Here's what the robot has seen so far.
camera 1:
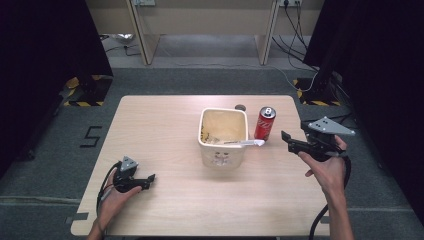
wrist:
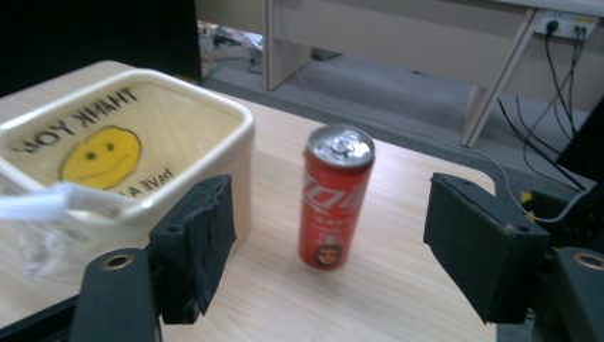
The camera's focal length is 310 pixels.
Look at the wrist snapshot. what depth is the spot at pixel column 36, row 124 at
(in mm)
251 millimetres
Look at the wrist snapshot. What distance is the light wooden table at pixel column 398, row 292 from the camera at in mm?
312 millimetres
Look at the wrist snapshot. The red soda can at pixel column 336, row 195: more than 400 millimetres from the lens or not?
no
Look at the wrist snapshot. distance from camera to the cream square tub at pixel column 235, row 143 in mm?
245 millimetres
